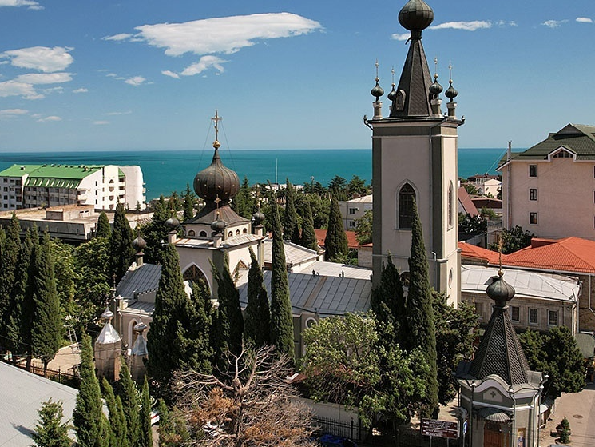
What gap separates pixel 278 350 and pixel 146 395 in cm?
526

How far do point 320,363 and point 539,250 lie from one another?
71.0ft

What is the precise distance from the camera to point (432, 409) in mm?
21477

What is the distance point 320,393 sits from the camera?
21.7 m

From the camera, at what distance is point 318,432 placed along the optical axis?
2219cm

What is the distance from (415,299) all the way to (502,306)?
2.85 meters

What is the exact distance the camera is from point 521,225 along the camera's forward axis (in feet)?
159

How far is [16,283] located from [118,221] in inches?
571

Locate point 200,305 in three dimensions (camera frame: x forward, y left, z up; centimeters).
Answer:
(2426, 370, -310)

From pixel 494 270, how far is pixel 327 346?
1730 centimetres

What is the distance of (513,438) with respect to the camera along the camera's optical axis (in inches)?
794

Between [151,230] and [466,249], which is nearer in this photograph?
[466,249]

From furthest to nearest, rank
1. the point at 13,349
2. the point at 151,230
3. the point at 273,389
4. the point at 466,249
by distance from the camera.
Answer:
the point at 151,230 → the point at 466,249 → the point at 13,349 → the point at 273,389

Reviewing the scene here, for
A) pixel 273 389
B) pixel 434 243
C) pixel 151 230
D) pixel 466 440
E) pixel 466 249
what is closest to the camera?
pixel 273 389

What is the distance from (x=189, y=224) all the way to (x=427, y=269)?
12.5 m

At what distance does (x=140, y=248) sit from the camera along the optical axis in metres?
37.4

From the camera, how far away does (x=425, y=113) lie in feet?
81.9

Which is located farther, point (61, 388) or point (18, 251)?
point (18, 251)

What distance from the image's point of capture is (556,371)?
24002mm

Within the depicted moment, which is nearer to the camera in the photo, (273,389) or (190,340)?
(273,389)

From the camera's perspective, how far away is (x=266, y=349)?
22832 mm

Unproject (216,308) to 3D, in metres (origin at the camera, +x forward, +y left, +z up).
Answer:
(24.65, 3.11, -3.27)

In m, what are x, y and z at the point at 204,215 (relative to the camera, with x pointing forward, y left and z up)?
(29.89, 4.33, 0.37)
